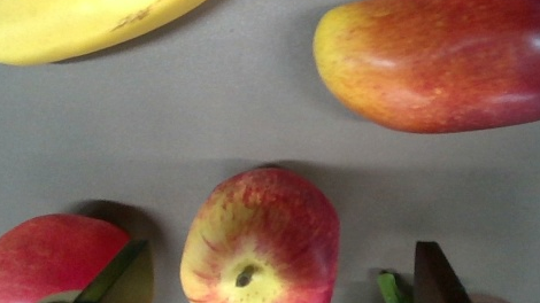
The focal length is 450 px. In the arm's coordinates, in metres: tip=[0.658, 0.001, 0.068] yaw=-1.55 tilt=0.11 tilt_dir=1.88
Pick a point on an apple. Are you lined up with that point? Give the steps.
Apple: pixel (262, 254)
Where the gripper would land: (289, 250)
Offset right in the image ≈ -0.011 m
Offset up in the image ≈ -0.002 m
Image right, in the arm's axes = (cos(yaw), sin(yaw)) = (cos(-1.55), sin(-1.55)) = (0.021, -1.000)
Image up, in the arm's axes = (-sin(yaw), cos(yaw)) = (1.000, 0.021)
Move = offset right * image right + offset up * image up = -0.011 * (0.021, -1.000) + (-0.002) * (1.000, 0.021) = (-0.002, 0.011) m
New position = tip + move = (0.658, 0.001) + (-0.002, 0.011) = (0.656, 0.012) m
Length of the move = sqrt((-0.002)^2 + 0.011^2) = 0.011 m
Lined up (within 0.02 m)? 0.011 < 0.02, so yes
